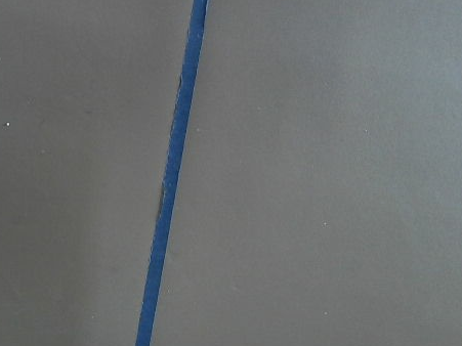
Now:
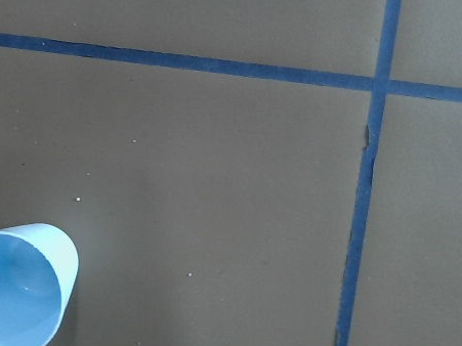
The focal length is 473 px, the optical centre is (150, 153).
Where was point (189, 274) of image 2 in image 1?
[7, 124]
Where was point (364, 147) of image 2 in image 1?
out of view
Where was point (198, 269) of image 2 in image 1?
[16, 118]
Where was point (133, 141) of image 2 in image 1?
out of view
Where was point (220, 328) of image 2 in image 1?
[41, 182]
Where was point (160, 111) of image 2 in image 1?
out of view
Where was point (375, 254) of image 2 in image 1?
[205, 104]
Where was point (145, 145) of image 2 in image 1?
out of view
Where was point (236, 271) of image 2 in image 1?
[57, 121]
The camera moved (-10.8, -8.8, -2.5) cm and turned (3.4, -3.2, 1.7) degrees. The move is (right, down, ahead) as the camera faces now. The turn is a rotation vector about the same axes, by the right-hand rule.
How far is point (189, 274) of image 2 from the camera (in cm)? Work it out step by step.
In image 1: (7, 124)
Lens distortion: small
Without the rotation = (7, 124) rotated by (-3.4, 3.2, -1.7) degrees = (35, 156)
Parallax in x = 35 - 189 = -154 px
Pixels from centre = 35 - 150 = -115 px
Depth = (focal length · move right - pixels from centre · move ahead) / parallax = (473 · (-10.8) - (-115) · (-2.5)) / (-154) = (-5108.4 - 287.5) / (-154) = -5395.9 / (-154) = 35.0 cm
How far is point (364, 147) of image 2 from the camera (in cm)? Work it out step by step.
In image 1: out of view, so can't triangulate
Estimated depth ≈ 33.8 cm
